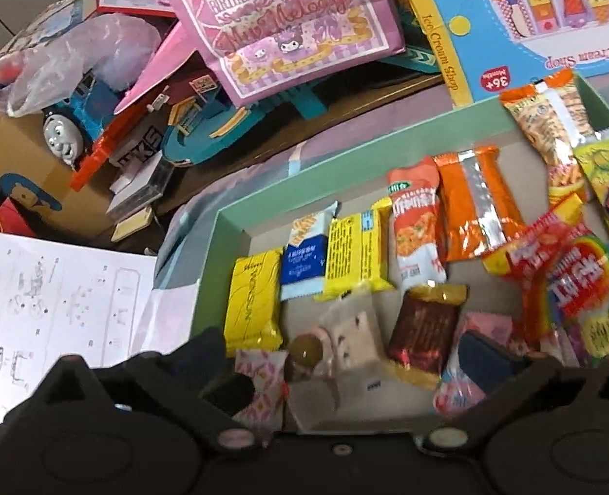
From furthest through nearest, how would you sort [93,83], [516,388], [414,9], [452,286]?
[93,83], [414,9], [452,286], [516,388]

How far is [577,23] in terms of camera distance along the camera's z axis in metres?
0.219

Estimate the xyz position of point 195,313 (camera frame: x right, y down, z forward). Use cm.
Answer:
(-10.0, 6.0, 31.6)

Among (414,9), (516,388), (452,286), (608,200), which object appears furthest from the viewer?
(414,9)

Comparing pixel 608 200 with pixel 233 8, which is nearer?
pixel 608 200

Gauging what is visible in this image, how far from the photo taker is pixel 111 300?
53.0cm

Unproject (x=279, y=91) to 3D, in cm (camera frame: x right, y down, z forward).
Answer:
(-3.1, -17.7, 38.4)

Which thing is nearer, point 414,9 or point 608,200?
point 608,200

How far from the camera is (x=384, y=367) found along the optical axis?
0.230m

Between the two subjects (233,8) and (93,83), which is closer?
(233,8)

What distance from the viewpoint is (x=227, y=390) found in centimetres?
16.5

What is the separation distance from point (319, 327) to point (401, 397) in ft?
0.294

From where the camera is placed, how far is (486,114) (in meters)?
0.253

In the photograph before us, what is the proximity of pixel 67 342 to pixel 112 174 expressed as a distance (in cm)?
36.8

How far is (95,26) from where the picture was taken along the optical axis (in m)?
0.424

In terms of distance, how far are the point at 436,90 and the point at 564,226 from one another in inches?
9.80

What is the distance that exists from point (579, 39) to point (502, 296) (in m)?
0.272

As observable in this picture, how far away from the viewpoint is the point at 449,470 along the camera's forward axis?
46 millimetres

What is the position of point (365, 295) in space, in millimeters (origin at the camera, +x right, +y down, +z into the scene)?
(44, 35, 257)

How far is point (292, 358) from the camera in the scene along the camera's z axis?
0.911 feet

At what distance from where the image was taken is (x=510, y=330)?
0.607 ft

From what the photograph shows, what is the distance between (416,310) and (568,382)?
0.178 metres

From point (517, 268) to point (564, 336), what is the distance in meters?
0.053
